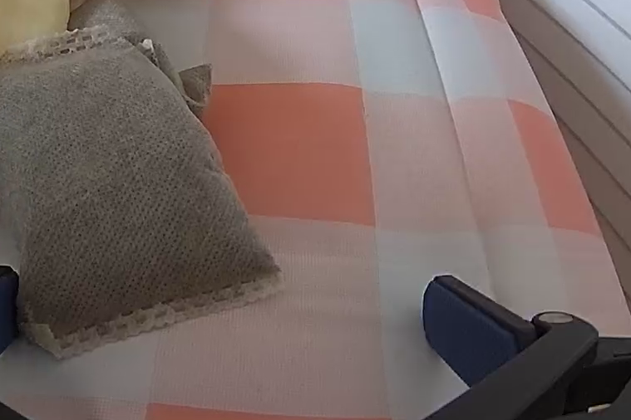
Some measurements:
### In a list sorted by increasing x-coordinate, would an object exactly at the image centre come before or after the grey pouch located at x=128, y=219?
After.

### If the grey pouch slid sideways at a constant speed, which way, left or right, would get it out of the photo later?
Right.

